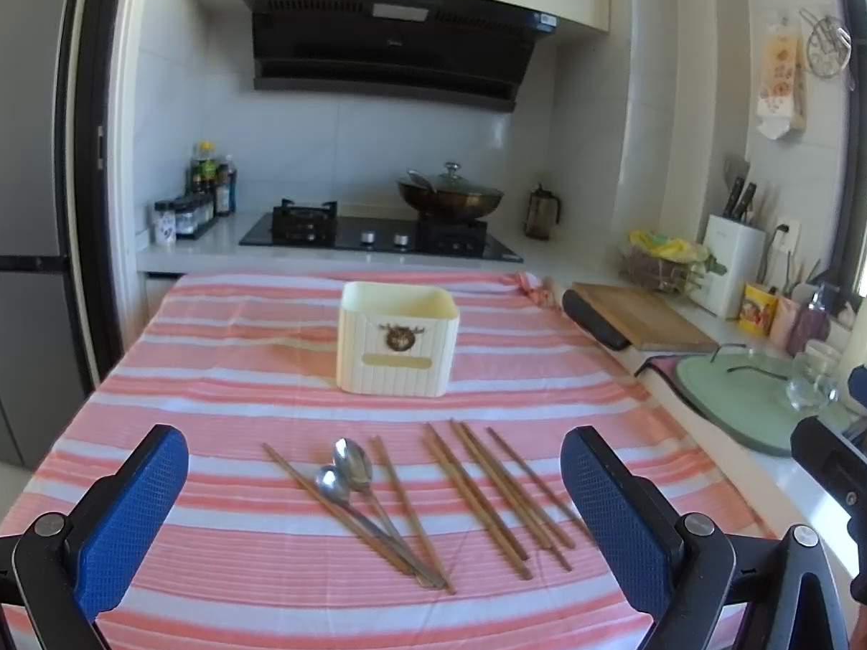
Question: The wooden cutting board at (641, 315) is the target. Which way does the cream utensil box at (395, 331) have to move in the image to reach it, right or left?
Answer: right

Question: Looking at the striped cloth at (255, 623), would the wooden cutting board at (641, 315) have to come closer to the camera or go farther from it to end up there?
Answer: closer

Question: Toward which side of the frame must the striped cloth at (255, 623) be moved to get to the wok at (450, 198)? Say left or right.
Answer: right

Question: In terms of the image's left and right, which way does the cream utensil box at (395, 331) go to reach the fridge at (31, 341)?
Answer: left

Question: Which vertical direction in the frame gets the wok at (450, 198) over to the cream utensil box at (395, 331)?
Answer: down

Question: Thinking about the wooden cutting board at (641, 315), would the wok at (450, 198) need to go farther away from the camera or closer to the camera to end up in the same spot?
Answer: closer

